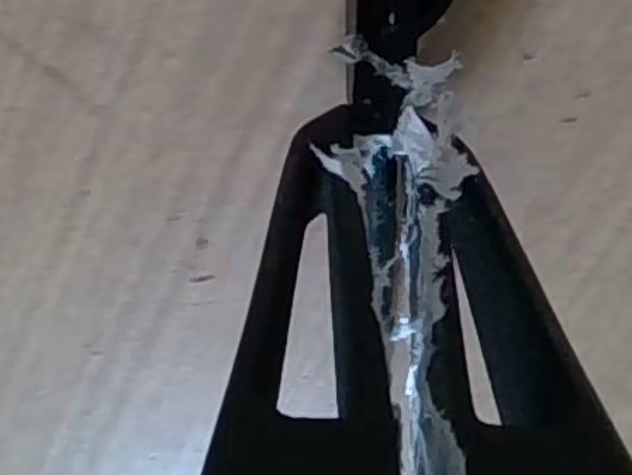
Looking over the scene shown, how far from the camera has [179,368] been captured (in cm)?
16.7

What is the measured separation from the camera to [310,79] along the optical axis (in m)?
0.137

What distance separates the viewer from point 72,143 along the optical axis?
5.77 inches

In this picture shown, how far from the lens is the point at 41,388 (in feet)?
0.568

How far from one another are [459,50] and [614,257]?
0.043 metres

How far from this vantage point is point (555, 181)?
0.141m

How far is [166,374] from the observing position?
0.552 feet

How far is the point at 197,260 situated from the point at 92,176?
0.073 ft

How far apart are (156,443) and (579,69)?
103mm

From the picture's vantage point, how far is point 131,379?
170 millimetres

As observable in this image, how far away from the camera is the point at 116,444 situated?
178mm

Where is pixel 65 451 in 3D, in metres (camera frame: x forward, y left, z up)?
(0.181, 0.049, -0.042)

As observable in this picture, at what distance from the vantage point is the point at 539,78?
0.436ft

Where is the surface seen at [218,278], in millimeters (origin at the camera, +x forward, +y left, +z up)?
(157, 17, -7)

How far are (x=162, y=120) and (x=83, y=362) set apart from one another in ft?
0.171

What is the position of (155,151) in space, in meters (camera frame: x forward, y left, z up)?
(0.146, 0.026, 0.014)
